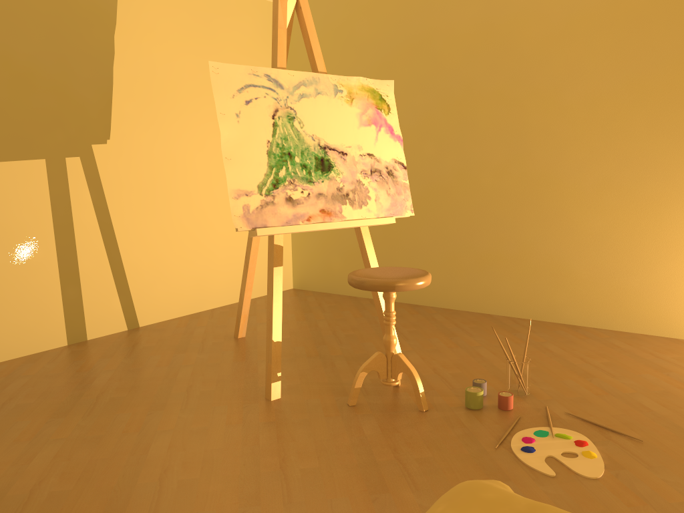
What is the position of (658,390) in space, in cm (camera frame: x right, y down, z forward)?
(138, 58, 258)

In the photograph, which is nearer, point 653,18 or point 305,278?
point 653,18

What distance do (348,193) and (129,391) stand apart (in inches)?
53.7

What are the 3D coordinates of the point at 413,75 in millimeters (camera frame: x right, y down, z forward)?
(500, -1262, 4122)

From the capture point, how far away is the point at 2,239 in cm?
314

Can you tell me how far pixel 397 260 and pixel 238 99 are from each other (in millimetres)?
2163

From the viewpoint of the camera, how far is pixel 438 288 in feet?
13.8

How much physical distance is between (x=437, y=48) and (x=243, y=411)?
2.77 meters

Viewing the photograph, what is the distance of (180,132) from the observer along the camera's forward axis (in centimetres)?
401

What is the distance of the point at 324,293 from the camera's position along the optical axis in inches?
189

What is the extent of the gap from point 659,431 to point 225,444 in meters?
1.59

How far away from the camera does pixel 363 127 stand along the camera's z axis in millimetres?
2950

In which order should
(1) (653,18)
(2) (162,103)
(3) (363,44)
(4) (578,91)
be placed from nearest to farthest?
(1) (653,18), (4) (578,91), (2) (162,103), (3) (363,44)

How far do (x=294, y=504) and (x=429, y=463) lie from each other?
489mm

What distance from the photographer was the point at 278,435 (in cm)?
221

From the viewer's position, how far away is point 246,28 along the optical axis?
4.43 metres

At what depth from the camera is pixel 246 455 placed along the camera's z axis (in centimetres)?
205

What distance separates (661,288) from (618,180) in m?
0.66

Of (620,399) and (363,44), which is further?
(363,44)

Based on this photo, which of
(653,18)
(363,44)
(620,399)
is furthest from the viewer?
(363,44)

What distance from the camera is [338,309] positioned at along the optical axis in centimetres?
423

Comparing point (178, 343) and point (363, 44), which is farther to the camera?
point (363, 44)

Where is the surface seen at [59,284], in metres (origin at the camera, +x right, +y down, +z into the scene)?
(-1.62, 0.16, 3.40)
